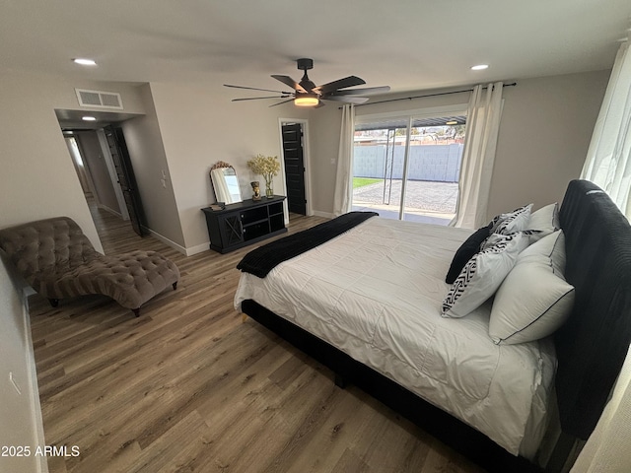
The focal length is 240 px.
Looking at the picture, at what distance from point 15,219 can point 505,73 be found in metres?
5.96

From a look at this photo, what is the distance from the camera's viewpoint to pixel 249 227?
14.7 feet

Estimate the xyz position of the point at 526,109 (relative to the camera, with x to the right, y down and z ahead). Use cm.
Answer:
(283, -170, 327)

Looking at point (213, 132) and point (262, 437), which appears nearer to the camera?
point (262, 437)

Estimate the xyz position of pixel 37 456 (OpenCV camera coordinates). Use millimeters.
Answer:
(-1459, 1158, 1281)

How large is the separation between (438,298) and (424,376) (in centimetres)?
48

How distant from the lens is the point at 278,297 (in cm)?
188

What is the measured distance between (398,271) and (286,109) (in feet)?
13.5

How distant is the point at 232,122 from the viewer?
3.97 meters

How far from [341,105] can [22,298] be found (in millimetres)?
5330

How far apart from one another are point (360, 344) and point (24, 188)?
3949mm

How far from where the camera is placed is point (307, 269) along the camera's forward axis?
1902 millimetres

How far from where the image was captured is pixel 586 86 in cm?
291

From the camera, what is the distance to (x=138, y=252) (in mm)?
2879

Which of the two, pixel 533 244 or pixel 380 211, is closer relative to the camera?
pixel 533 244

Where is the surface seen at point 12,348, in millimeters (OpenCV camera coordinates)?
(-2039, 753, 1640)

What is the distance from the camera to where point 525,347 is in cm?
110

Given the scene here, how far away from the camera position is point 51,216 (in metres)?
2.95

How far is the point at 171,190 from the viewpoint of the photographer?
363cm

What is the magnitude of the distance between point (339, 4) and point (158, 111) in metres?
2.87

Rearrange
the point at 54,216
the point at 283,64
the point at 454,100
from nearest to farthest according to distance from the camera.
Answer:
the point at 283,64 → the point at 54,216 → the point at 454,100

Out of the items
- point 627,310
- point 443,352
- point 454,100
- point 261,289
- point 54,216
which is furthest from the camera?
point 454,100

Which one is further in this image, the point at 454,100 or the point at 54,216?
the point at 454,100
